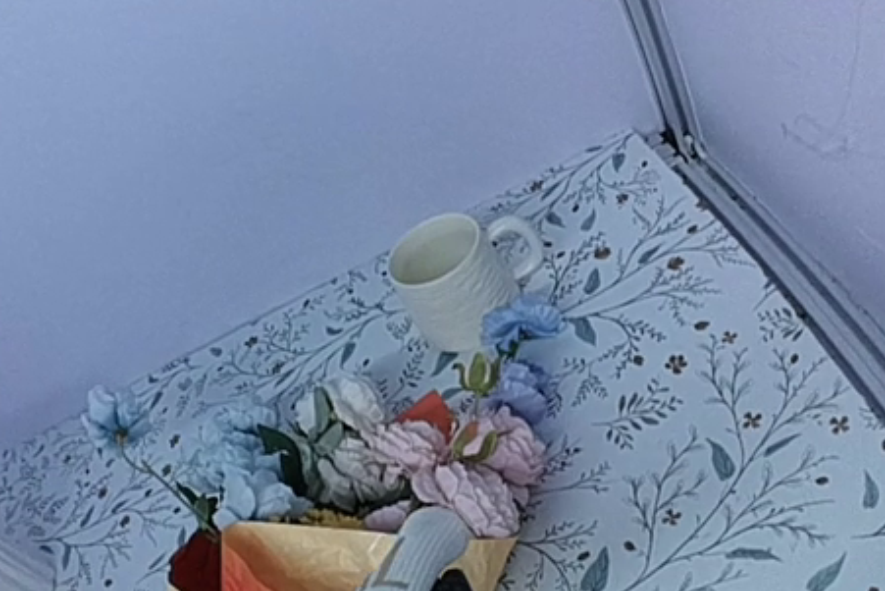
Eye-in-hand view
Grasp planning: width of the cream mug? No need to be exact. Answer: 0.11 m.
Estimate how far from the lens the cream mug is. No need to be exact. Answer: 0.54 m.
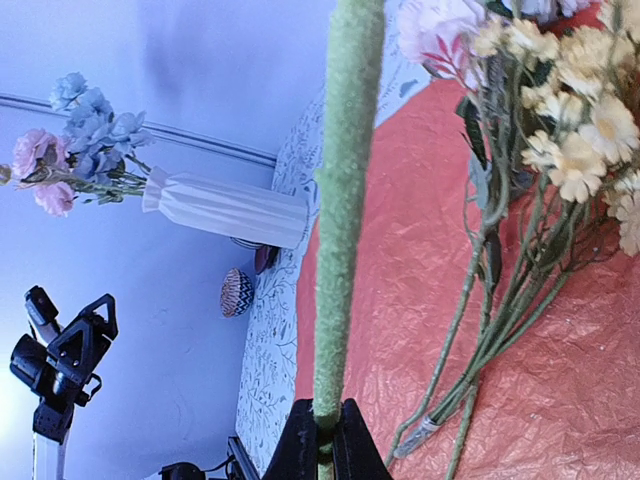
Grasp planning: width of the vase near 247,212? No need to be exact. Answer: 0.07 m.
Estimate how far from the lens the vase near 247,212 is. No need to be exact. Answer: 0.47 m.
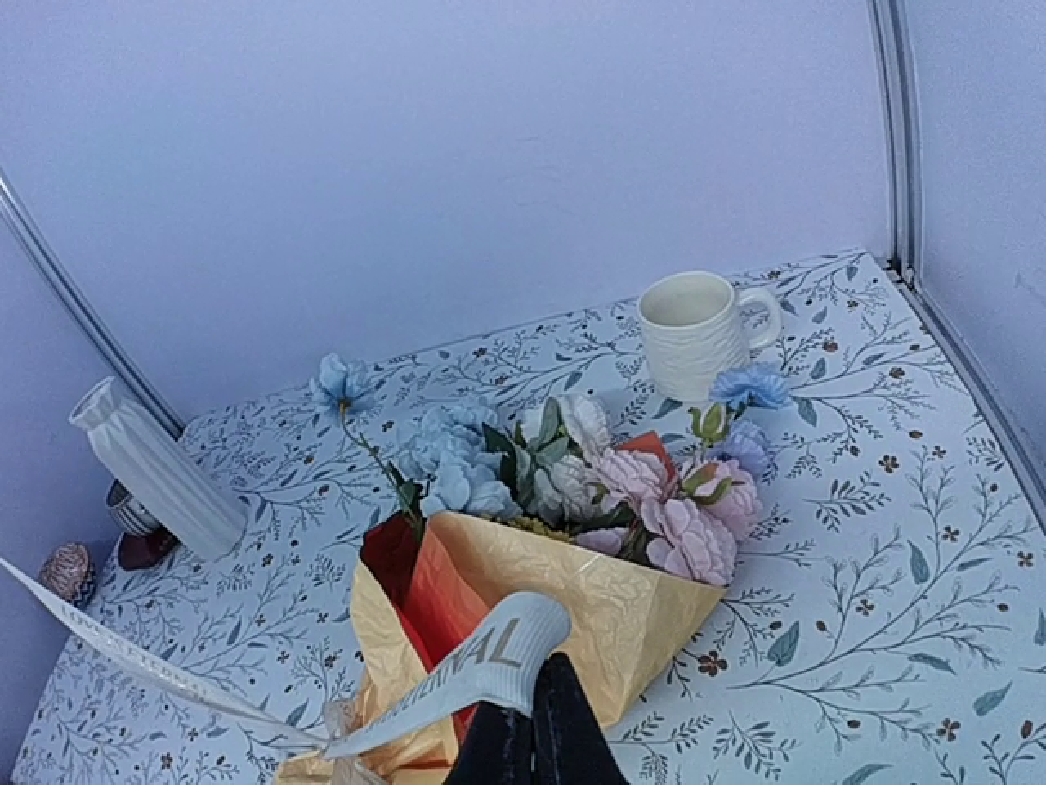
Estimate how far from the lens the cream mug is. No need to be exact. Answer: 0.45 m.
